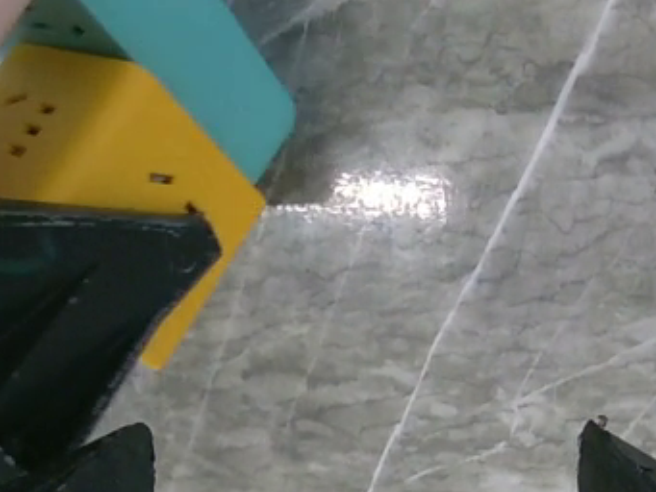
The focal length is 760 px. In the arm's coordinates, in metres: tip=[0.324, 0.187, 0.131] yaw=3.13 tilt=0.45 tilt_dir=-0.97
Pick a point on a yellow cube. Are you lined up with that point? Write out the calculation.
Yellow cube: pixel (68, 127)
Going straight down, the gripper lands at: (471, 235)
Error right in the picture ≈ -0.078 m
Error up in the picture ≈ 0.050 m
Picture right, in the arm's axes = (cos(yaw), sin(yaw)) = (cos(3.13), sin(3.13)) = (-1.000, 0.012)
Picture up, in the arm's axes = (-sin(yaw), cos(yaw)) = (-0.012, -1.000)
Move = error right × picture right + error up × picture up = -0.078 × (-1.000, 0.012) + 0.050 × (-0.012, -1.000) = (0.077, -0.051) m
Target = tip + move = (0.324, 0.187) + (0.077, -0.051) = (0.401, 0.136) m
Length of the move = √(0.077² + (-0.051)²) = 0.092 m
Lined up (within 0.02 m)? 0.092 ≥ 0.02, so no
